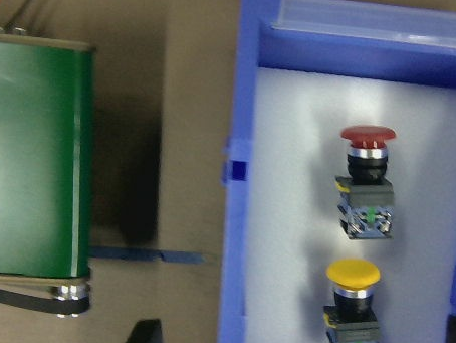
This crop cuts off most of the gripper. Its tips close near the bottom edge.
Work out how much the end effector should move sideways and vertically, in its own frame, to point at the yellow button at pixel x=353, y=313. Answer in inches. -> right 2.0 in, down 2.9 in
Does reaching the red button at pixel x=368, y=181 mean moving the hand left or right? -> right
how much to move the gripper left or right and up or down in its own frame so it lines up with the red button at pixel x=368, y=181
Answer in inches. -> right 2.3 in, up 0.9 in
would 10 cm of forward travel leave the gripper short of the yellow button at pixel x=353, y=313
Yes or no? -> yes
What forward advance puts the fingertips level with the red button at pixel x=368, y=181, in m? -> around 0.173 m
